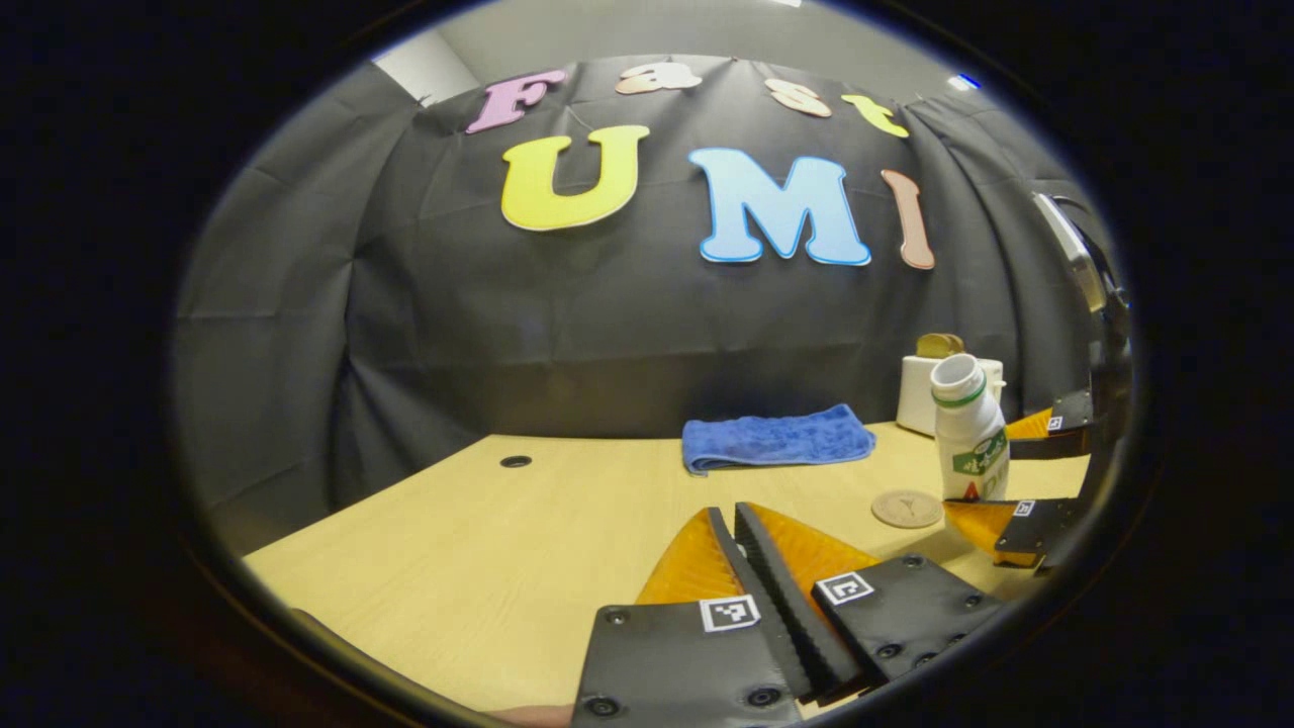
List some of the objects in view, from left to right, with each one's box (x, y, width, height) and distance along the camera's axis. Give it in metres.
- yellow letter: [501, 125, 148, 106]; 0.591 m
- blue towel: [682, 403, 193, 72]; 0.476 m
- blue letter: [688, 148, 182, 118]; 0.535 m

